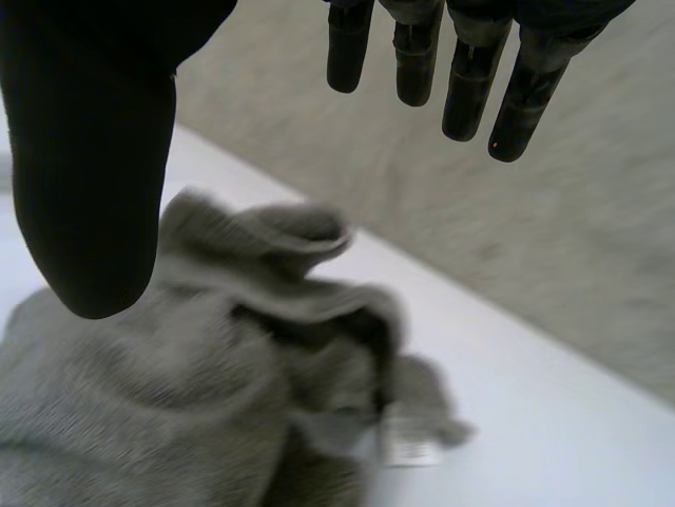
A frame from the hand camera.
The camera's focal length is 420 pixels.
### please estimate depth for the point at (666, 296)
Give it in inches. Number only.
20.8

### Please compute the straight-line distance between the point at (561, 196) and the point at (666, 296). Give it in inches. Number only.
7.0

### How far does the point at (492, 409) lie from the point of view of this shot? Give it in inches. Number only.
16.9

### What is the distance between the camera and the point at (547, 148)? Give it in inches. Number only.
22.0

### Find the distance between the point at (666, 263) and the camera. Give it in inches. Number only.
20.5

